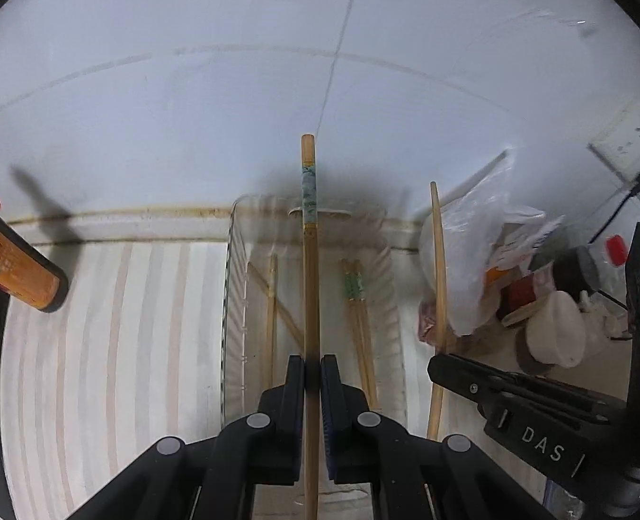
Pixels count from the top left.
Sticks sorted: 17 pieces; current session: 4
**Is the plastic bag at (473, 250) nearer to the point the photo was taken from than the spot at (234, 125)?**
nope

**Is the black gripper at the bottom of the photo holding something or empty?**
The gripper is holding a slender wooden stick between its jaws.

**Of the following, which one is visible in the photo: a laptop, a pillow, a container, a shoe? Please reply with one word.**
Container

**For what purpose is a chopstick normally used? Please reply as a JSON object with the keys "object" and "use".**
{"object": "chopstick", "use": "picking up and eating food"}

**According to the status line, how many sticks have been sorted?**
17 pieces

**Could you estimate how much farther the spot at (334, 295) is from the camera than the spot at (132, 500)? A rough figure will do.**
294 mm

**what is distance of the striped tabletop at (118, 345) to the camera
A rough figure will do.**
260 mm

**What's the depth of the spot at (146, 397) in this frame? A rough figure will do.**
245 mm

